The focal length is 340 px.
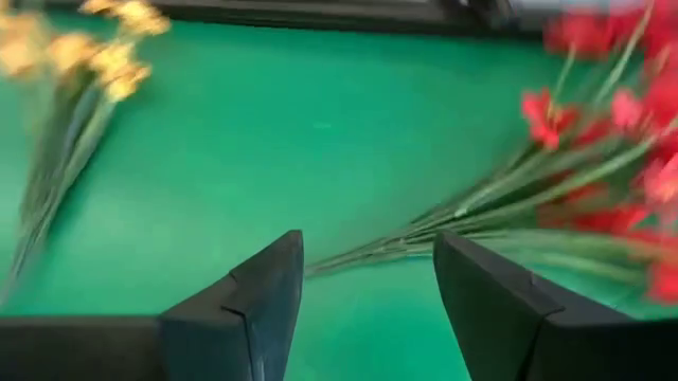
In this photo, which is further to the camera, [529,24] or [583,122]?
[529,24]

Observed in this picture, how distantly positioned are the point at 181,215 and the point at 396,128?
6.39 inches

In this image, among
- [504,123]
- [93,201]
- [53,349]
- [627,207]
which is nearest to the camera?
[53,349]

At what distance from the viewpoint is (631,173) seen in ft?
0.605

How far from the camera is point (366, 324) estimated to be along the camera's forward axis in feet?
0.637

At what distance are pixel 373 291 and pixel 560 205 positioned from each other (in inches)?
4.59

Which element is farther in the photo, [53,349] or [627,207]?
[627,207]

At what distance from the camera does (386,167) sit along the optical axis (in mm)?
226

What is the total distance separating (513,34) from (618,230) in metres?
0.146

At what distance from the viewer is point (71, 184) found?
10.64 inches

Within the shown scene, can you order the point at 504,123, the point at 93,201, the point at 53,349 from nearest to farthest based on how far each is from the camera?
the point at 53,349
the point at 504,123
the point at 93,201

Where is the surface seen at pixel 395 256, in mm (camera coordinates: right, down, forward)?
(35, 41, 205)

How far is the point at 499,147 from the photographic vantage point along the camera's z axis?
215 mm

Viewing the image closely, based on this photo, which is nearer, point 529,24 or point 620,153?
point 620,153

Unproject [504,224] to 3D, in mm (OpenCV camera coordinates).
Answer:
(97, 21, 198)

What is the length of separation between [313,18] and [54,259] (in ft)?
0.881

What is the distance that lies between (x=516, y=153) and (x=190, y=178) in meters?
0.223

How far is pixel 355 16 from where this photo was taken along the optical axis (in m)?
0.265

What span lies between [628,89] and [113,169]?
357 mm

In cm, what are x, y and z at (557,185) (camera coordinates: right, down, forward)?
(12.5, -0.2, 19.3)

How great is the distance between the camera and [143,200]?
0.252 m

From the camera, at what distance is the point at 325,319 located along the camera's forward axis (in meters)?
0.201

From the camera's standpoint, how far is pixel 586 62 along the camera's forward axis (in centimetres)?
22.4
